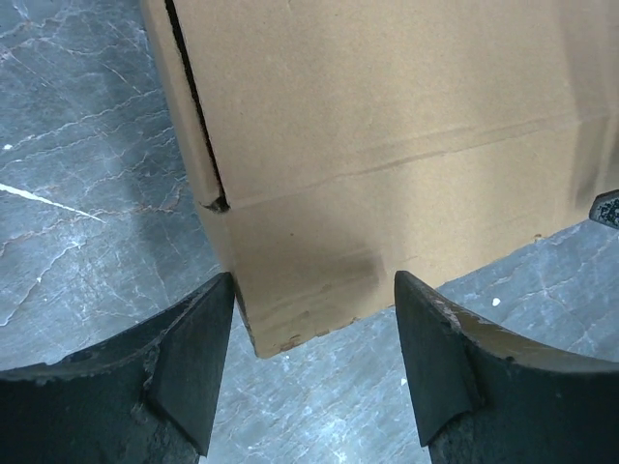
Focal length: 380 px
In the approach direction, what's the distance between the fingertips and the cardboard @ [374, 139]?
The along-axis distance from the fingertips to the cardboard works out to 3.4 cm.
Please check if the fingers are aligned to the cardboard within 2 cm.
no
